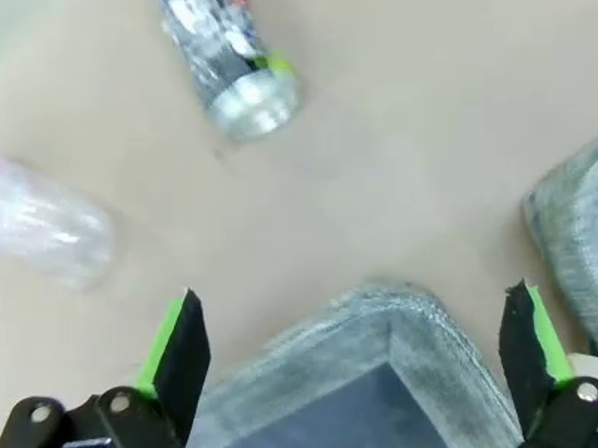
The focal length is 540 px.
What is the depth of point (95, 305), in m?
0.315
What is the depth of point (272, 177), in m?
0.303
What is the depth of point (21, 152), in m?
0.342
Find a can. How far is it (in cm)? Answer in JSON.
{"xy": [247, 88], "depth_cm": 27.1}
